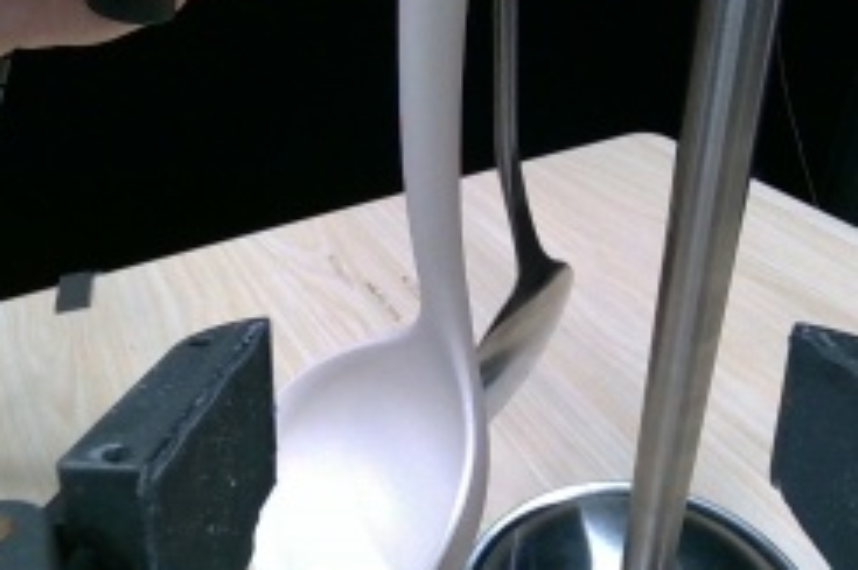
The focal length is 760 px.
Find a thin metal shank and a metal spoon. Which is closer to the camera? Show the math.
Thin metal shank: pixel (705, 208), depth ≈ 18.8 cm
Metal spoon: pixel (509, 347), depth ≈ 23.7 cm
Depths: 18.8 < 23.7
Closer: thin metal shank
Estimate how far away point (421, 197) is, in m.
0.143
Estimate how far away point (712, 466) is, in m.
0.368
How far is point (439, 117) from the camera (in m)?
0.135
